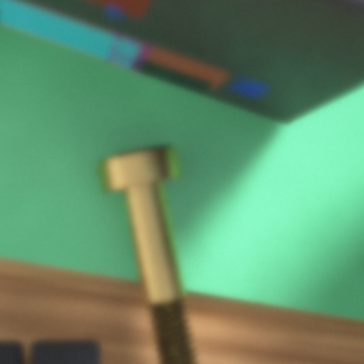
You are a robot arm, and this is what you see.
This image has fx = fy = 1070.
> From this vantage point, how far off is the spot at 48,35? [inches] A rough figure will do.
5 inches.
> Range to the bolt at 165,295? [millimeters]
119 millimeters.
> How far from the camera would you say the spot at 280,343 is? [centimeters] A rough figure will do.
13 centimeters.
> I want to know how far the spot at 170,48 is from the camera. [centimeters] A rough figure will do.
11 centimeters.
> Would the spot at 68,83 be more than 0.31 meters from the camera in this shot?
No.
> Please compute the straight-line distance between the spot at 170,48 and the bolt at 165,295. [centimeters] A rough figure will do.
3 centimeters.
